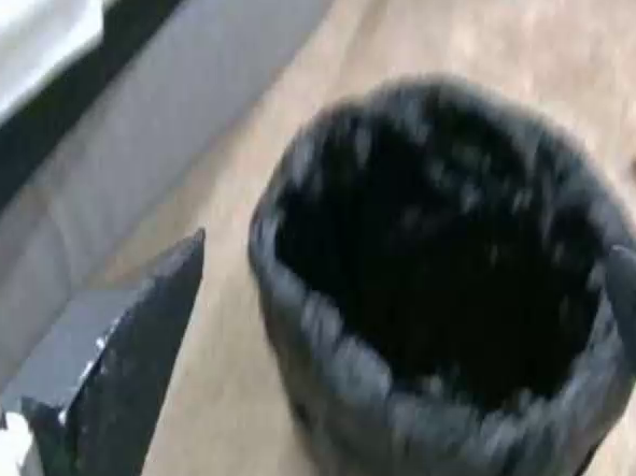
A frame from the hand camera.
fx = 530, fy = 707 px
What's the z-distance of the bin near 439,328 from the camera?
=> Depth: 551mm.
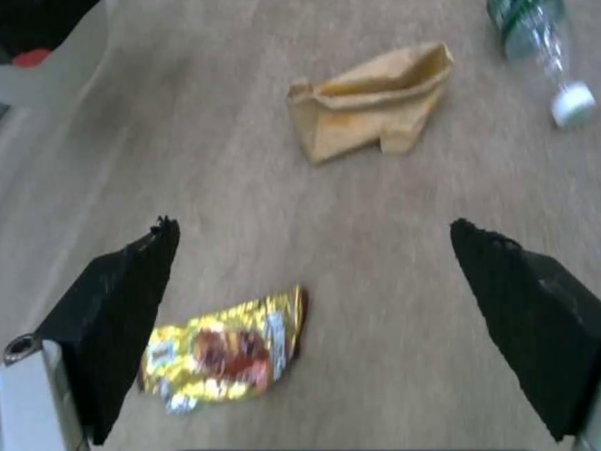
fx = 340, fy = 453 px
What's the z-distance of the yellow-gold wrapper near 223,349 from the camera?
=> Depth: 361mm.
